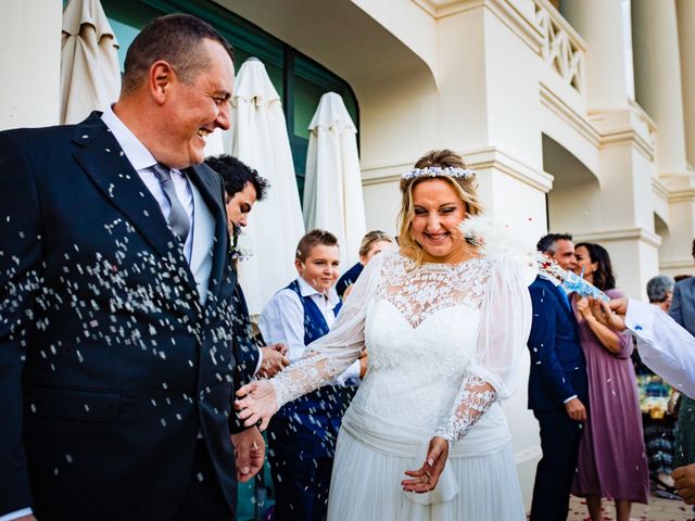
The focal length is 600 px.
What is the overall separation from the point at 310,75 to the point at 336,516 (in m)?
4.79

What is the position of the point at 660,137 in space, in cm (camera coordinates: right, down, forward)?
(756, -297, 1451)

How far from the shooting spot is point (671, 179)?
1452 centimetres

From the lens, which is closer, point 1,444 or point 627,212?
point 1,444

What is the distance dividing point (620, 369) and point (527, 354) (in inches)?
40.2

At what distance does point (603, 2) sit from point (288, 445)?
9.88 m

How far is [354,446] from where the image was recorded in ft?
8.78

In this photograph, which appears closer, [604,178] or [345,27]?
[345,27]

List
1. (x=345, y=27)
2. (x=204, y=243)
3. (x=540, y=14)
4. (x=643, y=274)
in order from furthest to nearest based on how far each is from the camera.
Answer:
1. (x=643, y=274)
2. (x=540, y=14)
3. (x=345, y=27)
4. (x=204, y=243)

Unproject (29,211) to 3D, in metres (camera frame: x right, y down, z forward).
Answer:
(-0.81, -0.13, 1.53)

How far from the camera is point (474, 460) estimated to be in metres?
2.57

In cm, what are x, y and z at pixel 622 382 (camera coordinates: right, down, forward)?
(229, 102, 500)

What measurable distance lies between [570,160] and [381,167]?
13.6 feet

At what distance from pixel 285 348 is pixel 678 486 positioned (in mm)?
1786

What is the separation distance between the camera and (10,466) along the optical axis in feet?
4.67

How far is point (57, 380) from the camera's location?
62.7 inches

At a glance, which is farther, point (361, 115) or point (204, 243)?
point (361, 115)

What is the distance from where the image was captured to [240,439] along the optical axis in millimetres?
2275

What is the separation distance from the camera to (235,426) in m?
2.23

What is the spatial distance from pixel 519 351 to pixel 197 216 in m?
1.43

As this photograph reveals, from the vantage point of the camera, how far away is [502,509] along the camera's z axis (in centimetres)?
256

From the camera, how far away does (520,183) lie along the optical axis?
653 centimetres

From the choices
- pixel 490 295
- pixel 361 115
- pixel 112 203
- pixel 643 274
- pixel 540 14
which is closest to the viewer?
pixel 112 203
